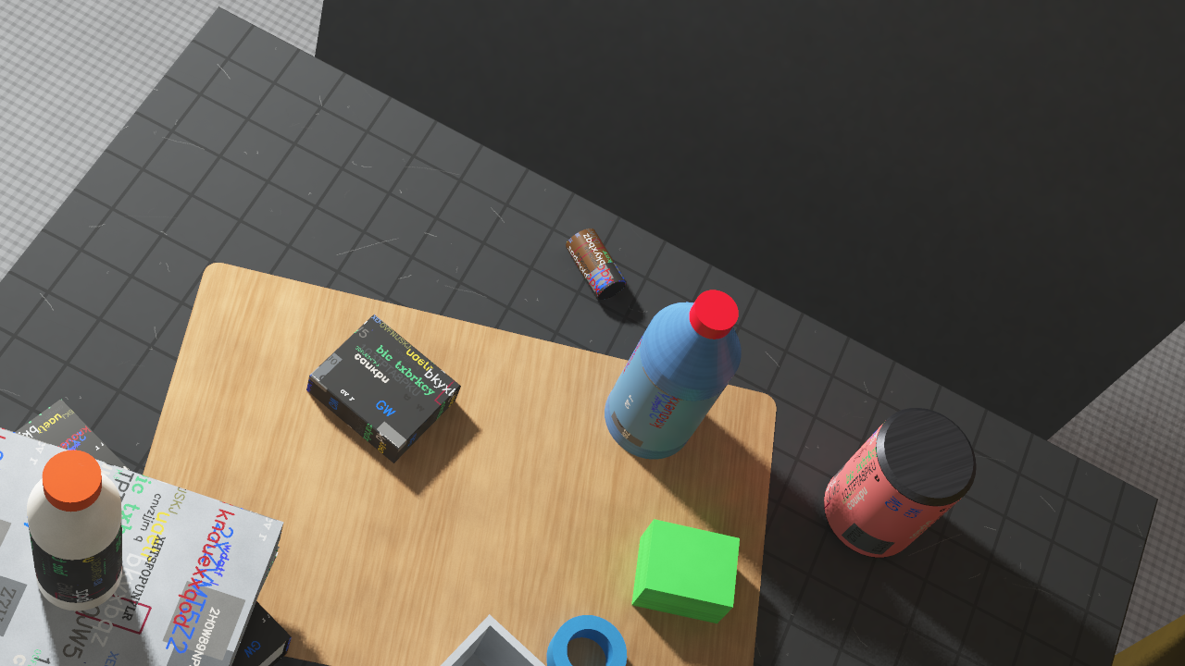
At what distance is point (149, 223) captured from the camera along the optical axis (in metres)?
1.213

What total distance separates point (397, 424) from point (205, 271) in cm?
18.7

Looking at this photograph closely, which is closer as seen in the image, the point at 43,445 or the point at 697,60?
the point at 43,445

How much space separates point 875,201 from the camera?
1.547m

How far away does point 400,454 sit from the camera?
116.7cm

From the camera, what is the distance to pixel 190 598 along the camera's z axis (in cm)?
101.1

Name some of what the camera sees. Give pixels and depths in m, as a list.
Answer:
- block (686, 572): 1.145 m
- box (383, 388): 1.167 m

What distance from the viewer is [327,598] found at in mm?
1113

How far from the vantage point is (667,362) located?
1115 millimetres

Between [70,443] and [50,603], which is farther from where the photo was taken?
[70,443]

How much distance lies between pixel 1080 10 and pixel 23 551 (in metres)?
0.857

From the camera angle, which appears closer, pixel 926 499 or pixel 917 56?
pixel 926 499

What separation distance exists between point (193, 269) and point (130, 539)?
0.253 metres

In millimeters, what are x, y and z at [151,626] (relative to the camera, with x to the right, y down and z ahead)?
(-264, 176, 998)

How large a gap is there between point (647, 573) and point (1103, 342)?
2.097 feet

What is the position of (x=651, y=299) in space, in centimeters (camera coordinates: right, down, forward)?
(4.5, -2.6, 128.6)

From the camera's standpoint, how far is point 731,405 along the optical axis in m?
1.258

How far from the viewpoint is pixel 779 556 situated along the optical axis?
47.59 inches
